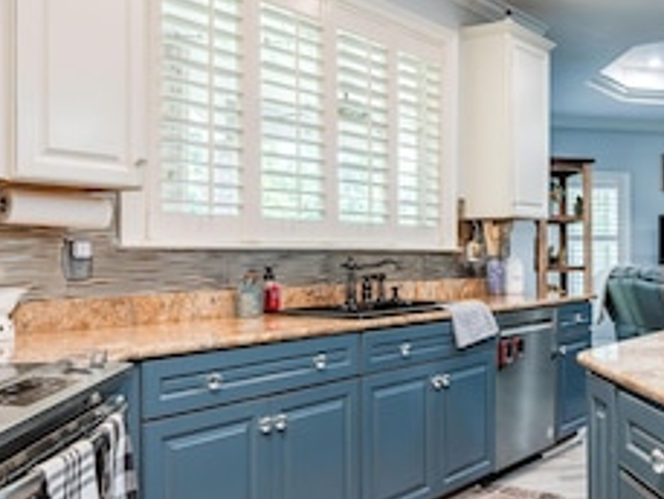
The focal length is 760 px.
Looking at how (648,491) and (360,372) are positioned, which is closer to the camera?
(648,491)

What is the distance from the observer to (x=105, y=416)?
1970 mm

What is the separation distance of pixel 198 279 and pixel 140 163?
0.68 metres

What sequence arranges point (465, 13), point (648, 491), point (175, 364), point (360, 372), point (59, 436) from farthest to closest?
point (465, 13), point (360, 372), point (175, 364), point (59, 436), point (648, 491)

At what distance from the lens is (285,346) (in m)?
2.77

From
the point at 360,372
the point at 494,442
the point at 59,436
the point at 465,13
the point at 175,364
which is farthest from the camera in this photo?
the point at 465,13

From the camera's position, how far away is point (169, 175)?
3172mm

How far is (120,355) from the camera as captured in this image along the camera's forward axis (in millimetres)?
2354

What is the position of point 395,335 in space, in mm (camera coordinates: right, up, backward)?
(283, -349, -3168)

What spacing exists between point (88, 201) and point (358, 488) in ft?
4.54

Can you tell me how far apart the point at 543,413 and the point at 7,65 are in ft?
9.73

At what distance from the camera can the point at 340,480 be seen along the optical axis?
9.68ft

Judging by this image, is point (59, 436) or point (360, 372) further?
point (360, 372)

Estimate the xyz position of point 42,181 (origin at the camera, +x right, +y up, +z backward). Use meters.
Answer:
(-0.77, 0.20, -2.55)

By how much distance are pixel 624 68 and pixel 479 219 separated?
318 cm

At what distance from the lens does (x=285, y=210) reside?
3527mm

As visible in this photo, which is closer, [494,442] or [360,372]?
[360,372]

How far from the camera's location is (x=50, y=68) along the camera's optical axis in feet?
8.29

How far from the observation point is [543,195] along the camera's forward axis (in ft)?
15.1

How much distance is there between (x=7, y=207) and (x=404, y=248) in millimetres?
1908

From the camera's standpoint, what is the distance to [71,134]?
2.58 metres

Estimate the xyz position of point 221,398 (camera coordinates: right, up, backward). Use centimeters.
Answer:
(-30, -46, -258)

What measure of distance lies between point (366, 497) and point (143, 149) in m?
1.51
